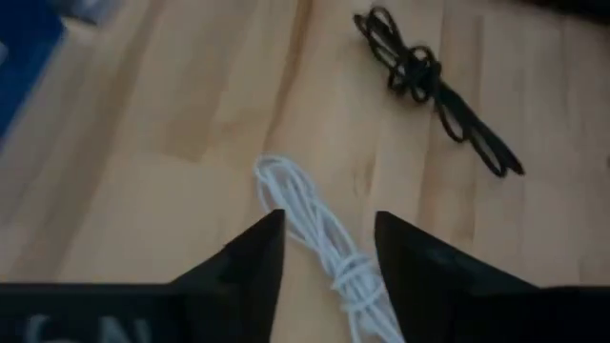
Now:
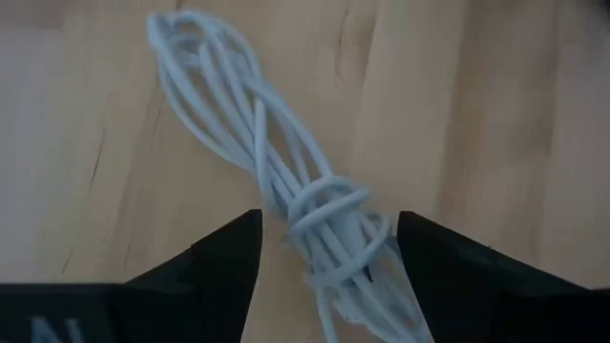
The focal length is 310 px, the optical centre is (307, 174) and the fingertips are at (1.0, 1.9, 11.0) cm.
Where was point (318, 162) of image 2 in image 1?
[352, 247]
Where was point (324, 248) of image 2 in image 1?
[354, 290]
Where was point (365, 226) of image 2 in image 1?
[375, 279]
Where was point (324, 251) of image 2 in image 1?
[354, 292]
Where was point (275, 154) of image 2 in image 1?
[331, 243]
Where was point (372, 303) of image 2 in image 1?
[380, 319]
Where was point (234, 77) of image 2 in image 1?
[306, 199]
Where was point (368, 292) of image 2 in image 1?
[378, 314]
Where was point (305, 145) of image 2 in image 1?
[343, 237]
